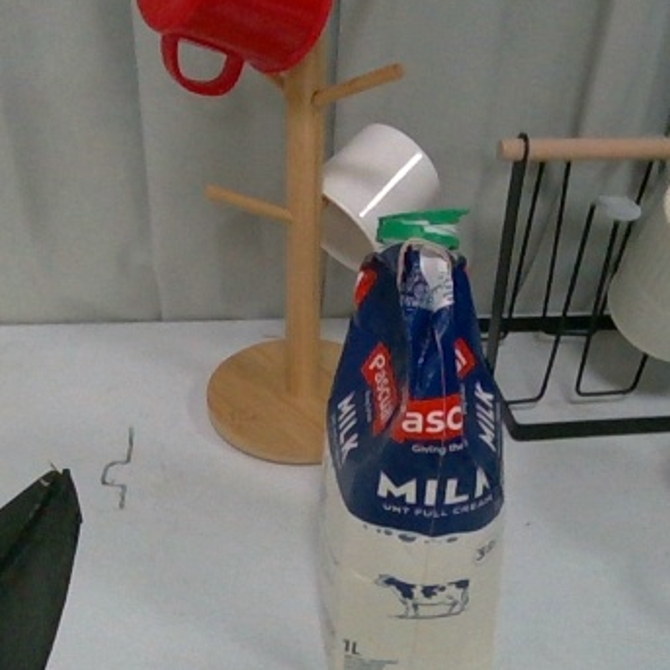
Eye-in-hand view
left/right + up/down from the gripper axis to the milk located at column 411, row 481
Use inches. It's 1.0 inches to the right and 4.6 inches down in the gripper's frame.
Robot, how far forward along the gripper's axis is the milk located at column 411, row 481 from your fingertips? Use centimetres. 13.0 centimetres ahead.
